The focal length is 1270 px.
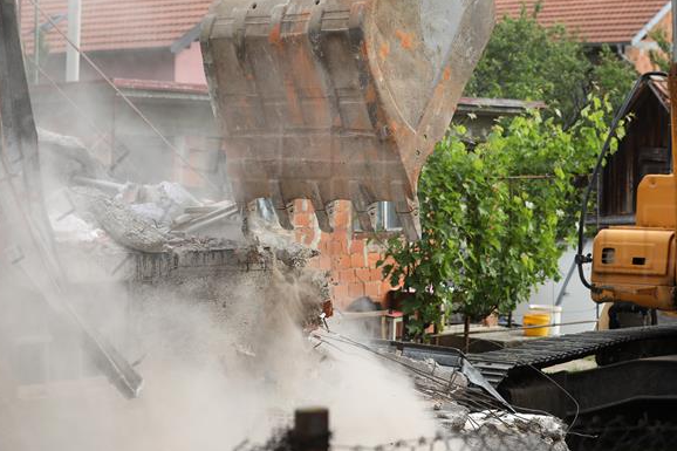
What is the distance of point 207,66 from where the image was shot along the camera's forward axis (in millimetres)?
6041

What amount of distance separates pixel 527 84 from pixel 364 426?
20.1m

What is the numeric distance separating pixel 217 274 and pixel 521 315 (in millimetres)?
12828

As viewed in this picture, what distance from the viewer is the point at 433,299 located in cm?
1126

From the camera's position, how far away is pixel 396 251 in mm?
11159

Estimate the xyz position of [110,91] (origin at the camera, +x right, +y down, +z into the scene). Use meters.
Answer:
(-2.45, -1.44, 13.69)

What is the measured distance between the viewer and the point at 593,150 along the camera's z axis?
12.0 meters

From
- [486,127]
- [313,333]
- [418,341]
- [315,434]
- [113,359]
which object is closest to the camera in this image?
[315,434]

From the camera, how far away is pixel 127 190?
23.5 ft

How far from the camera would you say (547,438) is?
257 inches

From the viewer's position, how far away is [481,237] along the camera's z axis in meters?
11.4

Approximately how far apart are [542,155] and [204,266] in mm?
6234

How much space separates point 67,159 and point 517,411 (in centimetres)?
304

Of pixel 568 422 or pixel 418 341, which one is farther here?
pixel 418 341

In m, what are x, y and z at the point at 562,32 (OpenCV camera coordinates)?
(5.13, -4.42, 28.82)

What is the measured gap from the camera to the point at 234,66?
595cm

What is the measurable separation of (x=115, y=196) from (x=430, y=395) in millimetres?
2025

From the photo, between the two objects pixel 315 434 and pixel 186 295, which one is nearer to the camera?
pixel 315 434

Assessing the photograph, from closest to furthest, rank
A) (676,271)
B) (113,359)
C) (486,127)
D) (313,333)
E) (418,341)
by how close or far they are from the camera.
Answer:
(113,359), (313,333), (676,271), (418,341), (486,127)

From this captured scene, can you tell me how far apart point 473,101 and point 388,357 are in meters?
10.2

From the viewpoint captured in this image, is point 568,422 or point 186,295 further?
point 568,422

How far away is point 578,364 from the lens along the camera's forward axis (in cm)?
1324

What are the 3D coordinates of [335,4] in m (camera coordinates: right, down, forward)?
(-0.01, -0.97, 5.56)
